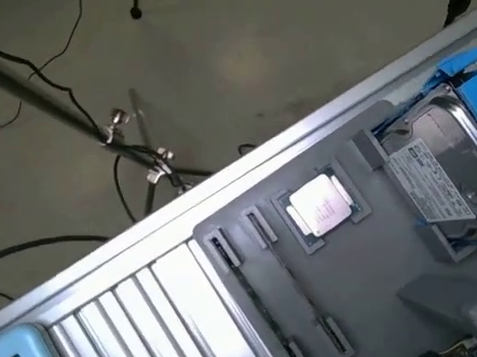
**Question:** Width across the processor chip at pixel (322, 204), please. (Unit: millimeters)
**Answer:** 48 mm.

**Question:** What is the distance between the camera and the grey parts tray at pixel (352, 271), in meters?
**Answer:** 0.360 m.

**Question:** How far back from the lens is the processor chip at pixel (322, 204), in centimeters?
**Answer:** 35.0 cm.

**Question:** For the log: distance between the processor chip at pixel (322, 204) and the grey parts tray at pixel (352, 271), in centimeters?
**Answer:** 6.3 cm.

